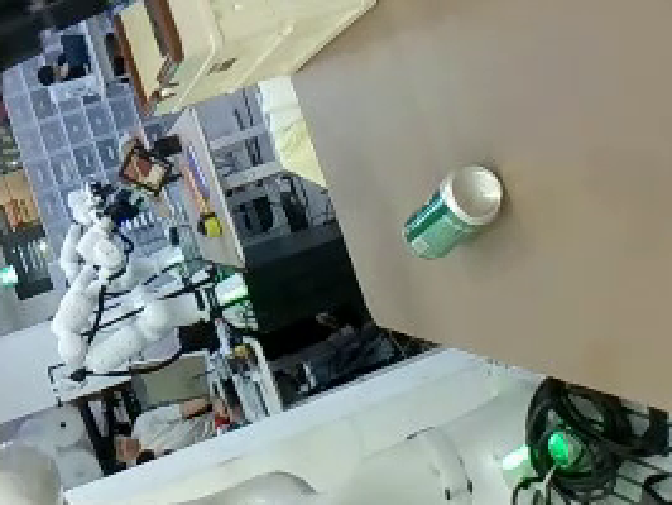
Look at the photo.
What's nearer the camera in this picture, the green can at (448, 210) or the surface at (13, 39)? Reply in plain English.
Measured from the camera, the closer of the green can at (448, 210) and the surface at (13, 39) is the green can at (448, 210).
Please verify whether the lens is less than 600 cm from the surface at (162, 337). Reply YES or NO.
YES
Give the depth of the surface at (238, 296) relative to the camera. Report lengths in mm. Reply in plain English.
The camera sees the surface at (238, 296) at a depth of 2876 mm.
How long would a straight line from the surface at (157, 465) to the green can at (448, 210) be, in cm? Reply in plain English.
The distance separating the surface at (157, 465) and the green can at (448, 210) is roughly 147 cm.
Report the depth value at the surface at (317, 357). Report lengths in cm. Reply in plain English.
The camera is separated from the surface at (317, 357) by 345 cm.
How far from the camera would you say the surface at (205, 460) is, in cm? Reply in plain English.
The distance between the lens and the surface at (205, 460) is 196 cm.
